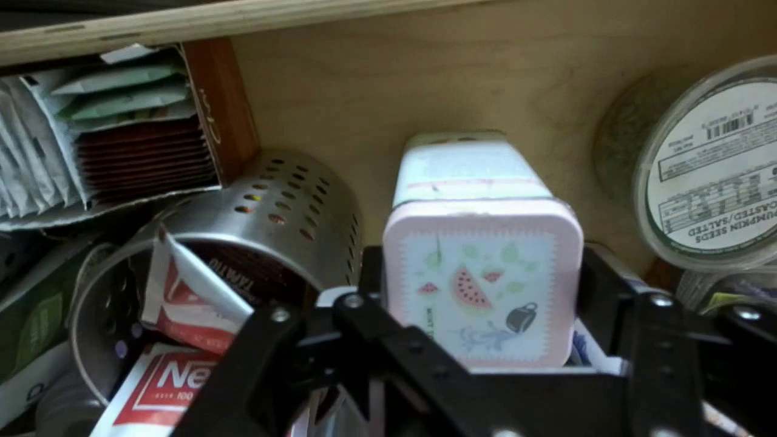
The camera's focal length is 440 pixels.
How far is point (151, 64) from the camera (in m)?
0.194
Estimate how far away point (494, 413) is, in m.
0.073
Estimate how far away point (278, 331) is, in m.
0.106
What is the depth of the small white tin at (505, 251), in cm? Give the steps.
Actual size ≈ 6.3 cm
Opposite edges: (384, 251), (581, 251)
Size in pixels = 581 - 384 = 197 px
Depth = focal length × actual size / size in pixels = 440 × 6.3 / 197 = 14.1 cm
